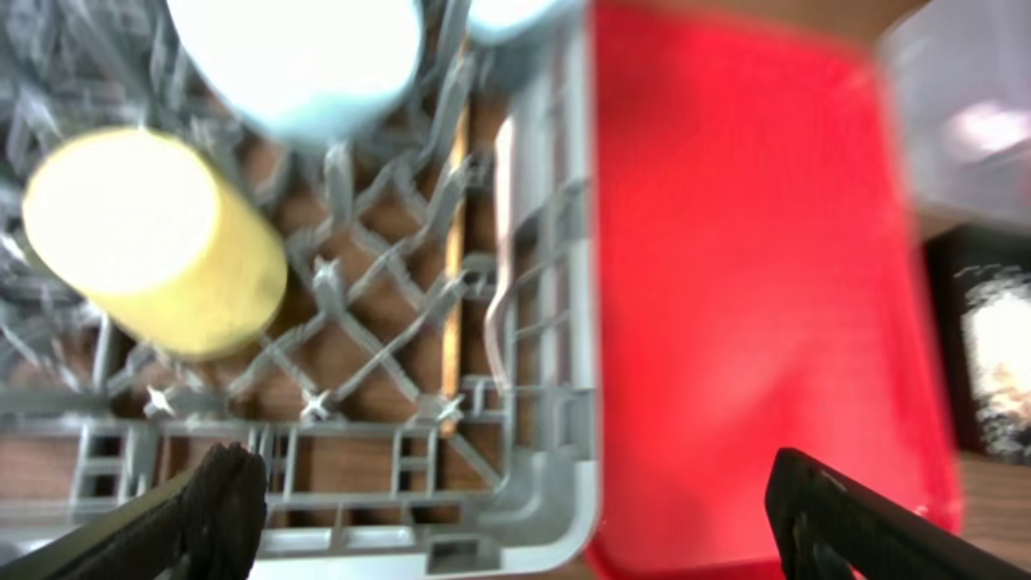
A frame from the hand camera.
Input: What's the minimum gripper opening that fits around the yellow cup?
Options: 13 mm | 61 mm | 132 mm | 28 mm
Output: 61 mm
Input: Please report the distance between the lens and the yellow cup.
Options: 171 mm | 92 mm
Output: 171 mm
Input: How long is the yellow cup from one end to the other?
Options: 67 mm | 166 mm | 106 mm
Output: 106 mm
